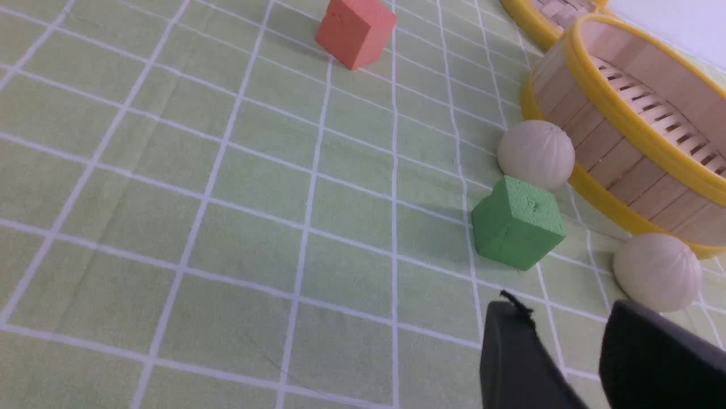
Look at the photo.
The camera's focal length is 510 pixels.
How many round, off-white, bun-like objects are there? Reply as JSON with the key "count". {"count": 2}
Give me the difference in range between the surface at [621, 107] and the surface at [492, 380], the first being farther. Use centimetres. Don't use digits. twenty-five centimetres
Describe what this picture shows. A dark gripper is over a green surface holding a red block, a green block, pale bun-like objects and round basket-like items with yellow rims.
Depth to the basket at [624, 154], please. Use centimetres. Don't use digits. thirty-five centimetres
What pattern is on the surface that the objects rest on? It has a grid of pale lines.
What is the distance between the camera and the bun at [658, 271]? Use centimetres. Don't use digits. thirty-one centimetres
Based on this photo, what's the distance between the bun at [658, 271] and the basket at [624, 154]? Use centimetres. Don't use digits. nine centimetres
